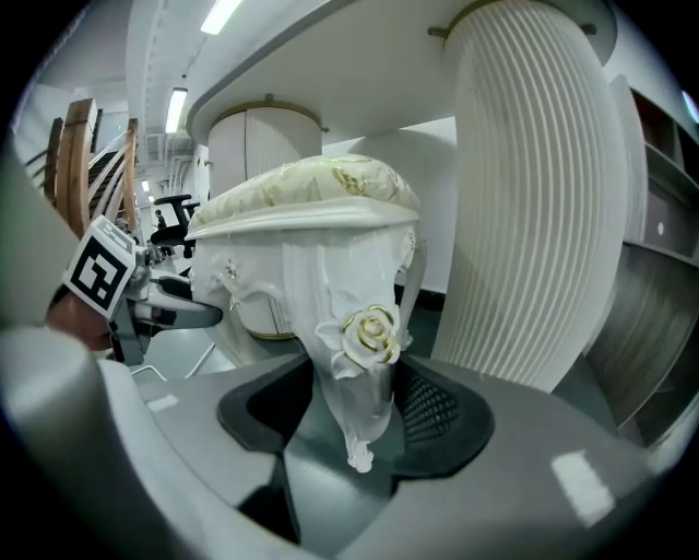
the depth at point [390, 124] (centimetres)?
roughly 47.5 cm

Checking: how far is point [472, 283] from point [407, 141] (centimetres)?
roughly 61.4 cm

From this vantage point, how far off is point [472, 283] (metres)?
roughly 0.211 m

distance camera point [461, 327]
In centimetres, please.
roughly 23.5 cm

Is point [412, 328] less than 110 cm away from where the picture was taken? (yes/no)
yes

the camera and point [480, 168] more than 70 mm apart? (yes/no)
yes

